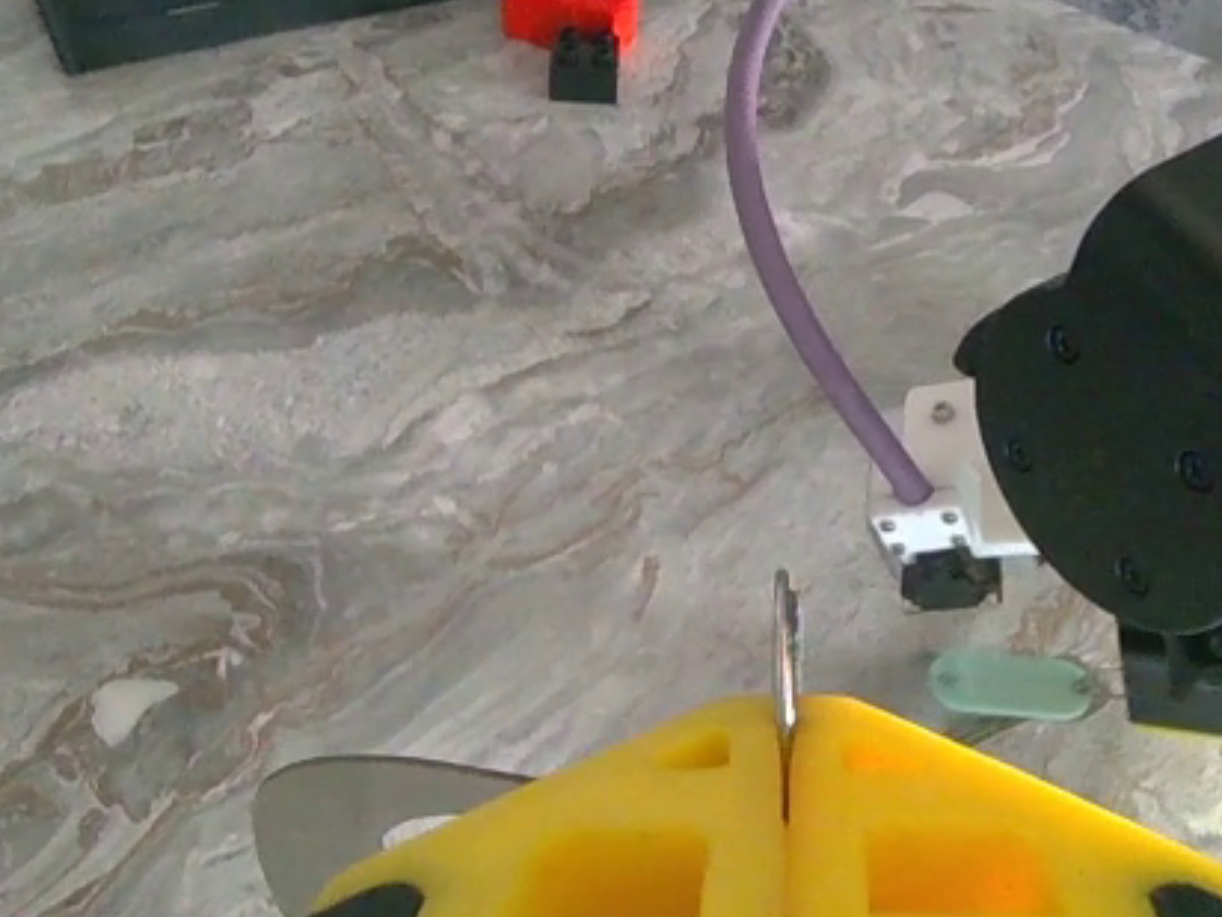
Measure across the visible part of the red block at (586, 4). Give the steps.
True span: about 6.7 cm
Endpoints: (502, 1), (638, 6)
Span in the image = sqrt((638 - 502)^2 + (6 - 1)^2) = 136 px
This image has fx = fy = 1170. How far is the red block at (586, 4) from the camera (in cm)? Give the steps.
Depth = focal length * true span / span in the image = 1170 * 6.7 / 136 = 57.6 cm
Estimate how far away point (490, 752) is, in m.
0.322
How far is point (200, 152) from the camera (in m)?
0.485
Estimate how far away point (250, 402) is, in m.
0.397
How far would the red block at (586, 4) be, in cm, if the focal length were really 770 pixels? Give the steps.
Depth = focal length * true span / span in the image = 770 * 6.7 / 136 = 37.9 cm
